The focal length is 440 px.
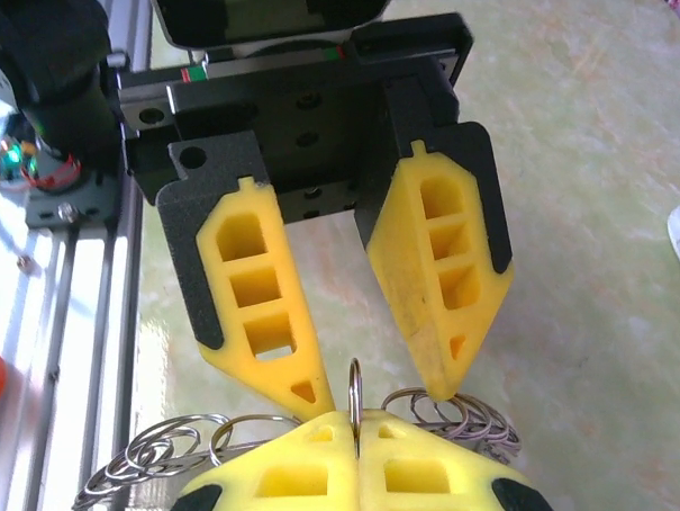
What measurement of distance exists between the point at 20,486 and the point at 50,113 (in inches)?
10.40

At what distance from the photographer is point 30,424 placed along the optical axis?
0.945 ft

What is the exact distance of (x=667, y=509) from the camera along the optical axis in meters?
0.287

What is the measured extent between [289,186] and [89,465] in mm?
251

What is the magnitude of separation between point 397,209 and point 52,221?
34.2 centimetres

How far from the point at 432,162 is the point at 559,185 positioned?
371mm

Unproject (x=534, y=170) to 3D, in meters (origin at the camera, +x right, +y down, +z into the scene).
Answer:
(0.196, -0.085, 0.436)

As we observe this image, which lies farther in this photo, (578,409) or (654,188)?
(654,188)

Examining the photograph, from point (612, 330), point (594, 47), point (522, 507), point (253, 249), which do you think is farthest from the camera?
point (594, 47)

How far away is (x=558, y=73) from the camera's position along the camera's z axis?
518mm

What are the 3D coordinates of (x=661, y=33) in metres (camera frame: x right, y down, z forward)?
(0.435, -0.300, 0.582)

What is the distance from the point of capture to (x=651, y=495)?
290 mm

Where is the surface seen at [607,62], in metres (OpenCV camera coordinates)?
(0.334, -0.241, 0.538)

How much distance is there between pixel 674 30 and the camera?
0.586 metres

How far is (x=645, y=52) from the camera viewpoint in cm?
55.6

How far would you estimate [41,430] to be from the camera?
0.287 m

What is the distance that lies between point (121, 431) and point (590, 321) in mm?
364

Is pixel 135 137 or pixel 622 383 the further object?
pixel 622 383

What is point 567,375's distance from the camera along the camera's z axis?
1.081 ft

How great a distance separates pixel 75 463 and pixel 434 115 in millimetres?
306

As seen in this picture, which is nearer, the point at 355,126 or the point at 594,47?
the point at 355,126

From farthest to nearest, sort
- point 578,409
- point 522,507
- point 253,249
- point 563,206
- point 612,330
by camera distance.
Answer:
point 563,206, point 612,330, point 578,409, point 253,249, point 522,507

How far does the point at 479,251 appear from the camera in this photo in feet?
0.374
